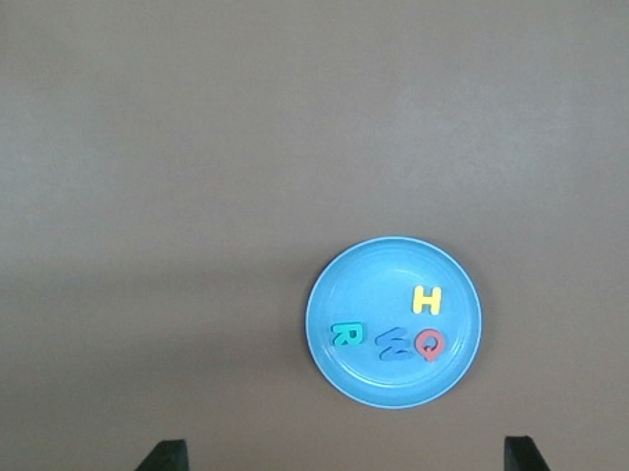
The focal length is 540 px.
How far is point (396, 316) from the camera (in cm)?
62.0
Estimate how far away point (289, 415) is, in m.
0.636
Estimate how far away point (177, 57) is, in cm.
59.4
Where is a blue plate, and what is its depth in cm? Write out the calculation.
Position in the image: (394, 310)
Edges: (306, 323), (480, 323)
Size in pixels = 480 − 306 = 174 px
Actual size ≈ 19.7 cm
Distance = focal length × actual size ÷ size in pixels = 540 × 19.7 ÷ 174 = 61.1 cm
